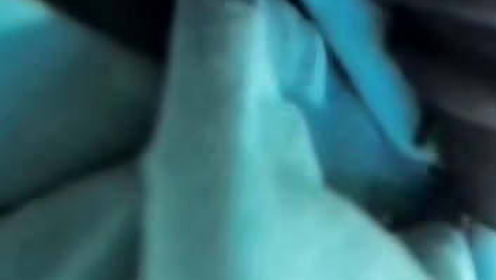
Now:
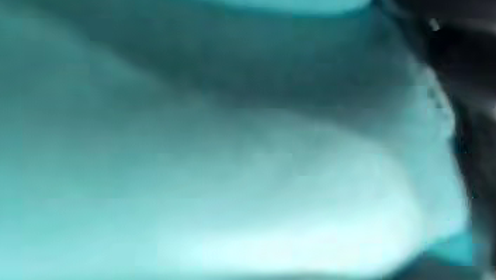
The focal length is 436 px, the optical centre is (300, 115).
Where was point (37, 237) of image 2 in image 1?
out of view
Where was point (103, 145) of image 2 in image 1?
out of view
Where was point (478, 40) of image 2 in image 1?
on the gripper
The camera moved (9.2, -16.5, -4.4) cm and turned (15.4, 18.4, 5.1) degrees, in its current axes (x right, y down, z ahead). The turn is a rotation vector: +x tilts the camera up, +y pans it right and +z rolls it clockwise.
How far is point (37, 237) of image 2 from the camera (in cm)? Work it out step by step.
Match in image 1: out of view, so can't triangulate
Estimated depth ~ 5.4 cm
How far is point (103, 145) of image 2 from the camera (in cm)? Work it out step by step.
Match in image 1: out of view, so can't triangulate
Estimated depth ~ 5.5 cm
